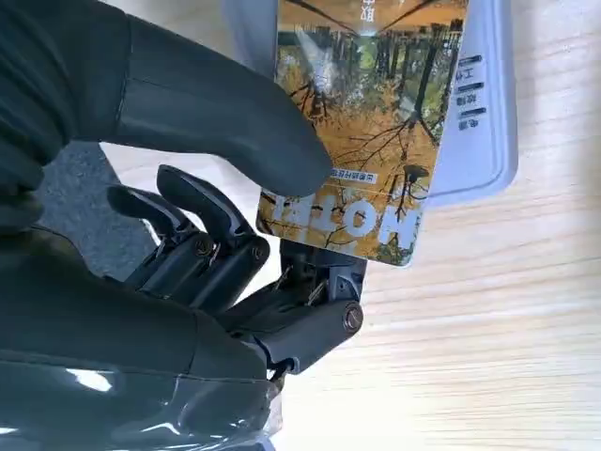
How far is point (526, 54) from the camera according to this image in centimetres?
13.9

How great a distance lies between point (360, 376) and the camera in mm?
254

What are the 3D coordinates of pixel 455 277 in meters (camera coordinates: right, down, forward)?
(0.077, 0.026, 0.198)

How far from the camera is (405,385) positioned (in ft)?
0.818

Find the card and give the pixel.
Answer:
(361, 121)

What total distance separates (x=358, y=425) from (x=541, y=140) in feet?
0.734

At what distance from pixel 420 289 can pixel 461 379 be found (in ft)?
0.242

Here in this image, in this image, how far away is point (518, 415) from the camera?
0.796 ft

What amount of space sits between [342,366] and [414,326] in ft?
0.192

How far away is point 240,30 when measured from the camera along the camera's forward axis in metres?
0.138

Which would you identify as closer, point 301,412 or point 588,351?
point 588,351

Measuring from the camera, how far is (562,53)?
0.448 ft

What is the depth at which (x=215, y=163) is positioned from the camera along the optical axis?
0.629 ft

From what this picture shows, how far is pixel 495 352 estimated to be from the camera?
0.718ft

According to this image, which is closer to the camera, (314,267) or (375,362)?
(314,267)

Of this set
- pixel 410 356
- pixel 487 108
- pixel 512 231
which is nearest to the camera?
pixel 487 108

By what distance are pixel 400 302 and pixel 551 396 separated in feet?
0.371

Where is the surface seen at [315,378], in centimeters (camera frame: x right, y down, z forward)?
(1.1, 10.0, 26.6)
